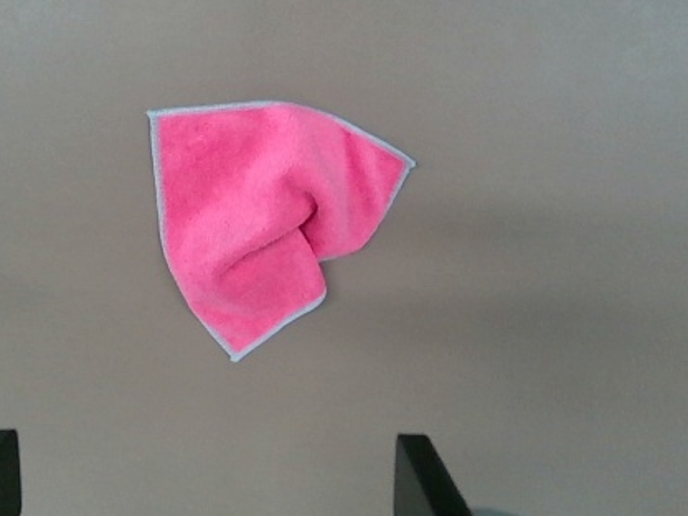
What direction, left or right, puts the gripper in line with the towel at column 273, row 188?
right

What's the camera's distance to the towel, in cm? No need to be exact. Number only.
52

Seen from my wrist camera, is the towel above or below my line, and how far, in cm? No need to be exact.
up 4

